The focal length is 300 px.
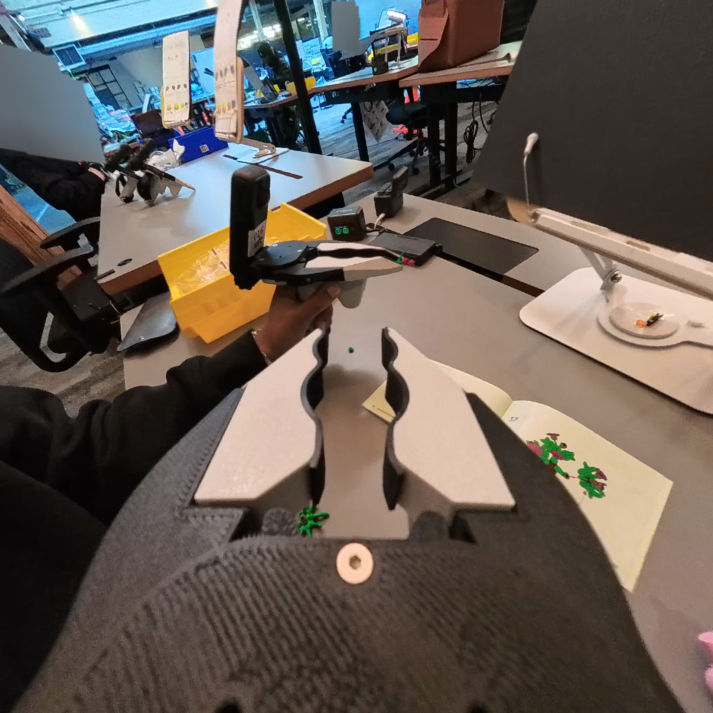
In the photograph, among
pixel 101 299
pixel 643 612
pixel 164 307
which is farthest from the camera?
pixel 101 299

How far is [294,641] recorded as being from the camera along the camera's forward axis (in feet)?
0.137

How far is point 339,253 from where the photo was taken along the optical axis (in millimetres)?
339

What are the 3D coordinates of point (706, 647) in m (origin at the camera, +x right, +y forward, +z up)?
(0.209, 0.178, -0.173)

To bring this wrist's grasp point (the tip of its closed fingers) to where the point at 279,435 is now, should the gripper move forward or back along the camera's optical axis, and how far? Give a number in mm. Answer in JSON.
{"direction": "back", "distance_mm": 75}

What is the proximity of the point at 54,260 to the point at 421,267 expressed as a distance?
3.151 ft

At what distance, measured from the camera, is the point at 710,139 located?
0.212 meters

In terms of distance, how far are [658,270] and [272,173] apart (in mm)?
1100

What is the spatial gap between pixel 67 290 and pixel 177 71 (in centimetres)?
165.2

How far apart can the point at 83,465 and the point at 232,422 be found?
35.3cm

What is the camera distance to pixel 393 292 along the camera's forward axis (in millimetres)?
520

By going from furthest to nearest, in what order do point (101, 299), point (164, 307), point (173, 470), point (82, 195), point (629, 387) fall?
point (82, 195) > point (101, 299) > point (164, 307) > point (629, 387) > point (173, 470)

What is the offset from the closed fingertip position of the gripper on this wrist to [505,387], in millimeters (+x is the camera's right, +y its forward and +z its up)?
(173, 195, -50)

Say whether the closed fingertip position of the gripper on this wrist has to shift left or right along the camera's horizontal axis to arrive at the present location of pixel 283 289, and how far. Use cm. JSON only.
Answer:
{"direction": "left", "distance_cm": 8.7}

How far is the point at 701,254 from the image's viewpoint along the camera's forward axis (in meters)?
0.224

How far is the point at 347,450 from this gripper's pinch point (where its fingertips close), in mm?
220

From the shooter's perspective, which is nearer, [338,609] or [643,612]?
[338,609]

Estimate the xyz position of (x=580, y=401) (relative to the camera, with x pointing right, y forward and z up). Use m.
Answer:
(0.238, 0.317, -0.048)

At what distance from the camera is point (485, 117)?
11.170ft

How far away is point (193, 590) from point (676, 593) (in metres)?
0.325

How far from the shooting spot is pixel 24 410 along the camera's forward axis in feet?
1.007

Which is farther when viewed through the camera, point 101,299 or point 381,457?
point 101,299

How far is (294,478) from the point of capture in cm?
6.8

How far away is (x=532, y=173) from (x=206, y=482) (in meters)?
0.418

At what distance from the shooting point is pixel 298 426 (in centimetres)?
8.0

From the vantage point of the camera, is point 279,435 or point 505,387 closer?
point 279,435

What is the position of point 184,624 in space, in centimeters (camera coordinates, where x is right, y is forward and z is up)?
(-2.5, 4.3, -3.9)
